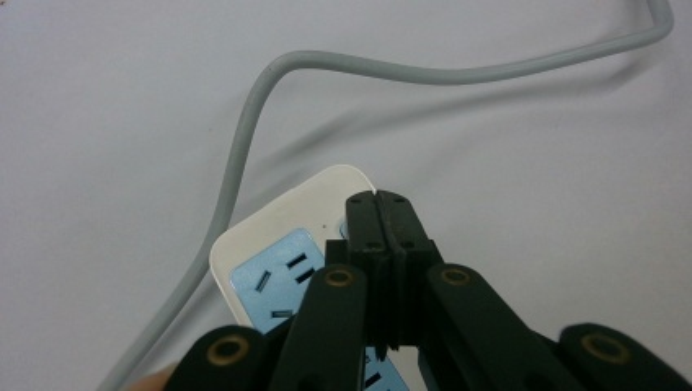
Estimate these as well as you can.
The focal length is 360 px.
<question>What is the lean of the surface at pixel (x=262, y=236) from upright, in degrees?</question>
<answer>88</answer>
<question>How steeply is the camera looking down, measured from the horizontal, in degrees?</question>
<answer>72</answer>
